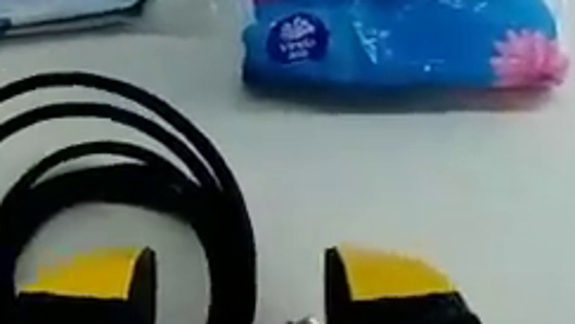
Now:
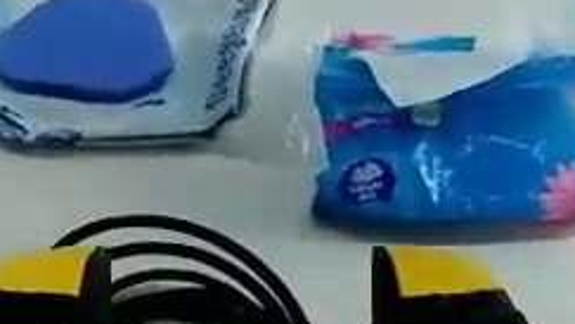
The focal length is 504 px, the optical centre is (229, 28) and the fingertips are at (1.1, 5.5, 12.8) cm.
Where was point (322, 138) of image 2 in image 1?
out of view
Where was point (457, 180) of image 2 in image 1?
[396, 41]
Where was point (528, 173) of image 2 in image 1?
[475, 36]
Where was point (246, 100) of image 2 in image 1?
out of view
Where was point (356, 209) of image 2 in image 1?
[288, 70]
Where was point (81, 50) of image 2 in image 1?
out of view
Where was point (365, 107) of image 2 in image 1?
out of view
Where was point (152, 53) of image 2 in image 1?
out of view
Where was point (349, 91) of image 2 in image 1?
out of view
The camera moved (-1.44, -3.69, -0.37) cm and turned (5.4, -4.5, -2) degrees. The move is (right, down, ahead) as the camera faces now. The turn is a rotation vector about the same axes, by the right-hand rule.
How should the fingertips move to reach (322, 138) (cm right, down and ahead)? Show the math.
In image 1: out of view, so can't triangulate
Depth by eye ≈ 20.1 cm
Right of the camera = (x − centre x) × depth / focal length = (322 − 229) × 20.1 / 504 = 3.7 cm
Down from the camera = (y − centre y) × depth / focal length = (138 − 28) × 20.1 / 504 = 4.4 cm
Offset = (right, down, depth) − fingertips = (3.7, 4.4, 20.1) − (1.1, 5.5, 12.8) = (2.6, -1.1, 7.3) cm
Would the fingertips close on that exact spot? no
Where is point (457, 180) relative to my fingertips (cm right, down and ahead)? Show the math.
In image 1: (396, 41)
Lens distortion: too large to triangulate
Depth by eye ≈ 17.9 cm
Right of the camera ≈ 9.1 cm
Down from the camera ≈ 6.1 cm
Offset = (right, down, depth) − fingertips = (9.1, 6.1, 17.9) − (1.1, 5.5, 12.8) = (8.0, 0.6, 5.1) cm
Would the fingertips close on that exact spot? no
